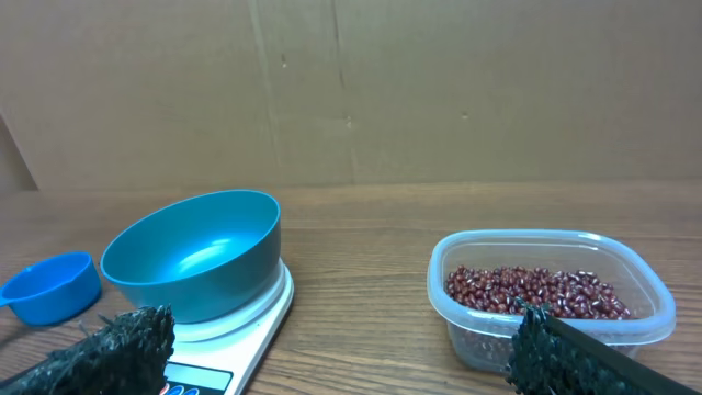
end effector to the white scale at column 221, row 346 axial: 15.6 cm
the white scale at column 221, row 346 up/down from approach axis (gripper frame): 17.9 cm down
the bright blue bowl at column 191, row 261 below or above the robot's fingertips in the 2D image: Above
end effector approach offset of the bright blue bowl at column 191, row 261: 26.4 cm
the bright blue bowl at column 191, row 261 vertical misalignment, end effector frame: 16.6 cm down
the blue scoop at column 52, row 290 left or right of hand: Left
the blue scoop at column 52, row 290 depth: 38.0 cm
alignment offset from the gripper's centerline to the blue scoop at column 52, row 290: 32.1 cm left and 18.0 cm down
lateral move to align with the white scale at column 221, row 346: 11.3 cm left
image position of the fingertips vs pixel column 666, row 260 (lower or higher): Lower
